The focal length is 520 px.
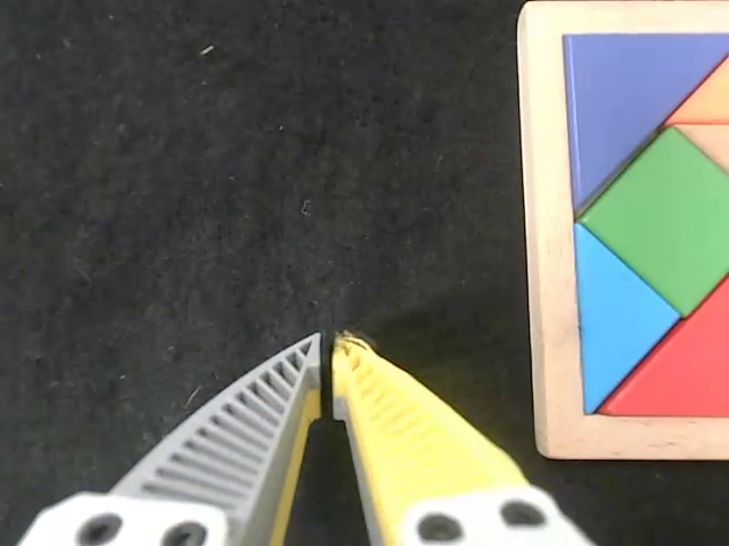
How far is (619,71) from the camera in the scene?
13.2 centimetres

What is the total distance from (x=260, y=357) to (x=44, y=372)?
0.057m

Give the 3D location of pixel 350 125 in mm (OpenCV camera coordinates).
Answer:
(-1, -38, 141)

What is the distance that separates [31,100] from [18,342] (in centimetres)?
6.7

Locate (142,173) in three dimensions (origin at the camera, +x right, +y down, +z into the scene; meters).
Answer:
(-0.057, -0.025, 0.142)

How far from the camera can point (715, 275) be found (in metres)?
0.125

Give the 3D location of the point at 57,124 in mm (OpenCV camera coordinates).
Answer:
(-82, -39, 145)

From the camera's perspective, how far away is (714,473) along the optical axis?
0.127 m

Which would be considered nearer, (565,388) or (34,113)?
(565,388)

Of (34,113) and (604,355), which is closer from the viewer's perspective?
(604,355)

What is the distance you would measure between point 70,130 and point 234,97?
0.152 feet

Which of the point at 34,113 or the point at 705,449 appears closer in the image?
the point at 705,449

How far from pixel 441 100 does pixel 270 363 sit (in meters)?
0.084

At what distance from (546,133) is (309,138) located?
2.43 inches

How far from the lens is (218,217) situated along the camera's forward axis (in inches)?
5.49

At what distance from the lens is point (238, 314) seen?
0.447 ft

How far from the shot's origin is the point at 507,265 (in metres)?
0.135

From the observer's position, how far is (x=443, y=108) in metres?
0.141

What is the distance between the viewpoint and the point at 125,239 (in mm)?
140

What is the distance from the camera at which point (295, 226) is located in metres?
0.138

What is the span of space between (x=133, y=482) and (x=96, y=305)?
72mm
